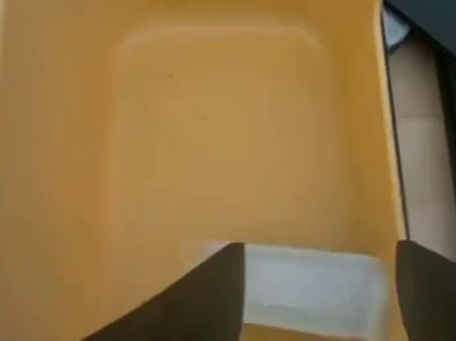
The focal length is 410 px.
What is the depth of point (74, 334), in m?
0.162
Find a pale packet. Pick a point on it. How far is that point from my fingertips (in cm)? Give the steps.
Where the fingertips would meet: pixel (324, 257), depth ≈ 10.9 cm
Pale packet: pixel (307, 290), depth ≈ 15.5 cm
Ahead = object depth - fingertip depth = 15.5 - 10.9 = 4.6 cm
Right of the fingertips ≈ -0.2 cm
Down from the fingertips ≈ 2.0 cm
Total distance = sqrt(ahead^2 + right^2 + down^2) = sqrt(4.6^2 + (-0.2)^2 + 2.0^2) = 5.0 cm
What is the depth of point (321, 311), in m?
0.153
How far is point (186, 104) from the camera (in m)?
0.211
